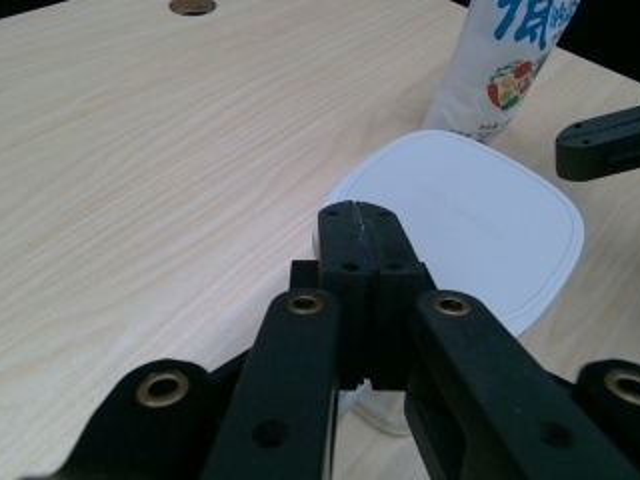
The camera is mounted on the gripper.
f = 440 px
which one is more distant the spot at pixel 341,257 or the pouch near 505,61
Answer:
the pouch near 505,61
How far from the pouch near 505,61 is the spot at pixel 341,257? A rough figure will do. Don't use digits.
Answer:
twenty-five centimetres
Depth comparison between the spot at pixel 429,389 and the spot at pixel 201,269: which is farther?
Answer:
the spot at pixel 201,269
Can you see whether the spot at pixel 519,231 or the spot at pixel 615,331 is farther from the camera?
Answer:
the spot at pixel 615,331
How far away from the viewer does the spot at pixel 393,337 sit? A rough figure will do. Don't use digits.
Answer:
eight centimetres
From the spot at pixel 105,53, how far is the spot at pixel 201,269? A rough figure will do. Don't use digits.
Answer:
twenty-six centimetres
